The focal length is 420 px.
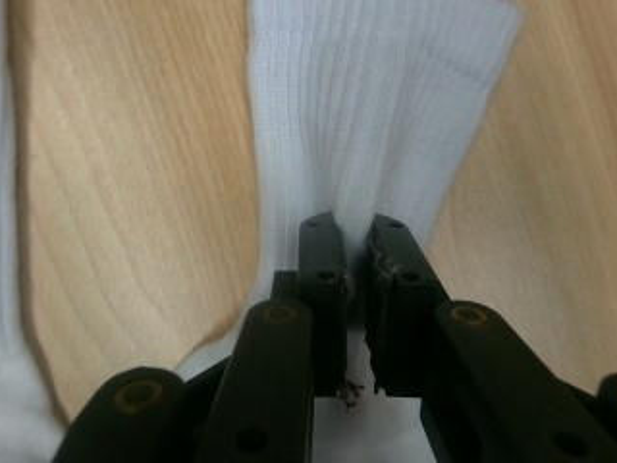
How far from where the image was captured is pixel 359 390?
0.098m

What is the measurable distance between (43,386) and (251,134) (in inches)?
3.45

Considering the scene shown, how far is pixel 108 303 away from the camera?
0.112 m

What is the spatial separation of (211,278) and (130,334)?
0.027 metres

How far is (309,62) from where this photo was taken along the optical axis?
9.0cm

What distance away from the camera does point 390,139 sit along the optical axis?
95 millimetres

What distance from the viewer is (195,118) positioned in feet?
0.361

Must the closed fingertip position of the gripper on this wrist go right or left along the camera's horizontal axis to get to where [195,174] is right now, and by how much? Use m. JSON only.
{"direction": "left", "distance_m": 0.039}

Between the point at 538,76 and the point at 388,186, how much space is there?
5.9 cm

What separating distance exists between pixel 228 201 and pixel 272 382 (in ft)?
0.212

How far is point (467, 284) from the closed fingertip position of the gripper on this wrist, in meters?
0.038

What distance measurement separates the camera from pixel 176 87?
0.109 meters

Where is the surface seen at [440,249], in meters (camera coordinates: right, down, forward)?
(0.037, 0.005, 0.118)

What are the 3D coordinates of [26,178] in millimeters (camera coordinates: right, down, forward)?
(-73, -14, 108)

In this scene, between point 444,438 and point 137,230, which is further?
point 137,230

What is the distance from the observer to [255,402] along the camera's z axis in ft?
0.176

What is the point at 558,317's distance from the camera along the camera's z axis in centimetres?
12.2

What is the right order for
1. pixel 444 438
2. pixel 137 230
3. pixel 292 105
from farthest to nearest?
1. pixel 137 230
2. pixel 292 105
3. pixel 444 438

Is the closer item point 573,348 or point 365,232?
point 365,232

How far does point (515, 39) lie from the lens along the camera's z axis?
0.114 m

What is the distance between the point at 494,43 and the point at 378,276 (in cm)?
6.8

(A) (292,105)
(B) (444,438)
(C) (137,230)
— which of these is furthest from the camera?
(C) (137,230)

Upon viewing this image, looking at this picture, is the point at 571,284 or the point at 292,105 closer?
the point at 292,105

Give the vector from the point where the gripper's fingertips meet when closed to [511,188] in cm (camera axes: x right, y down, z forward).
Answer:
(4.9, -1.9, 0.5)

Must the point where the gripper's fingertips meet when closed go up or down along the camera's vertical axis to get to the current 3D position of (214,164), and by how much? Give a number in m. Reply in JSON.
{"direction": "up", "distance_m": 0.024}

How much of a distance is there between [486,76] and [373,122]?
3.5 centimetres

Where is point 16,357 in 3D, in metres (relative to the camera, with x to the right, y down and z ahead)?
(-0.077, 0.033, 0.109)
